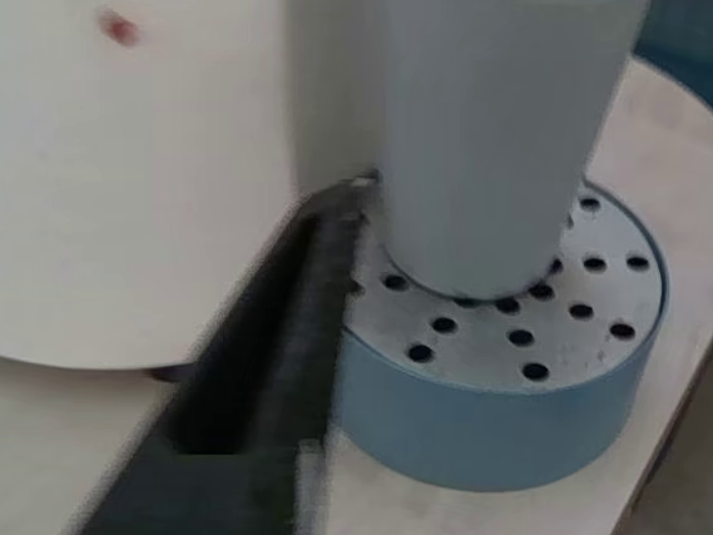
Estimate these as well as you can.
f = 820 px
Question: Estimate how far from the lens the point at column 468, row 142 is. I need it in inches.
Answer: 8.6

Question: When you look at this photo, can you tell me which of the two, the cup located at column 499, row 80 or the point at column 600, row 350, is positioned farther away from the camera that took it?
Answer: point at column 600, row 350

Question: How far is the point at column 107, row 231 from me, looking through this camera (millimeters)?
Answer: 253

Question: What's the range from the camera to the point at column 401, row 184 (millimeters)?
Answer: 243

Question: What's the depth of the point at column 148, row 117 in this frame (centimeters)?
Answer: 22.7

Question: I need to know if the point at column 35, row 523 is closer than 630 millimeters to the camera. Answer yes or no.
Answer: yes

